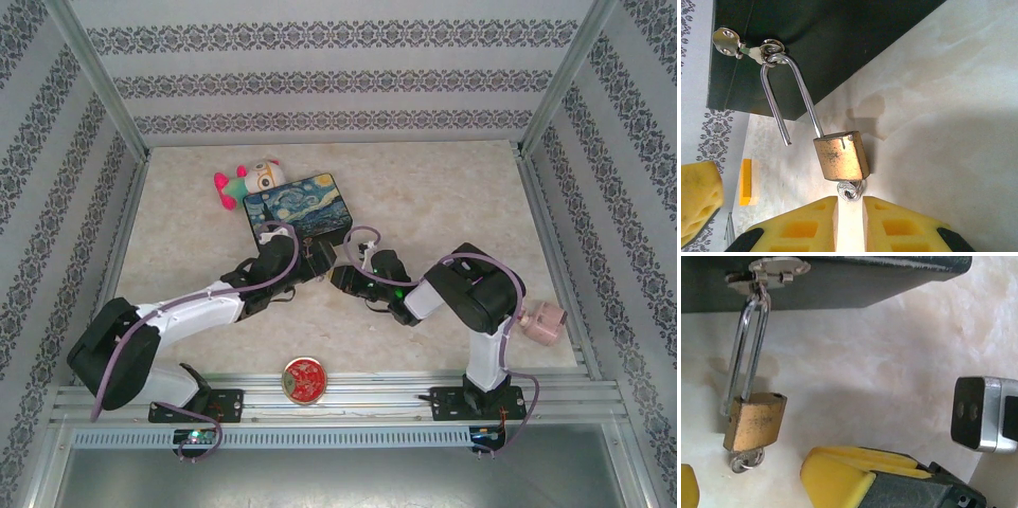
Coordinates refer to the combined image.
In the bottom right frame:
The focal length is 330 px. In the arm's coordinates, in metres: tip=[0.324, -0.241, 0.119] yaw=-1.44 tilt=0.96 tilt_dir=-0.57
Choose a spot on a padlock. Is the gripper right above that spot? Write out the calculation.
Padlock: pixel (754, 421)
Going straight down, the gripper lands at: (723, 462)
Error right in the image ≈ 0.005 m
Error up in the image ≈ 0.021 m
Image right, in the arm's axes = (cos(yaw), sin(yaw)) = (cos(-1.44), sin(-1.44)) = (0.130, -0.991)
Image up, in the arm's axes = (-sin(yaw), cos(yaw)) = (0.991, 0.130)
Move = error right × image right + error up × image up = 0.005 × (0.130, -0.991) + 0.021 × (0.991, 0.130) = (0.021, -0.002) m
Target = tip + move = (0.324, -0.241) + (0.021, -0.002) = (0.345, -0.243) m
Distance to move = √(0.021² + (-0.002)²) = 0.021 m
Lined up (within 0.02 m)? 0.021 ≥ 0.02, so no
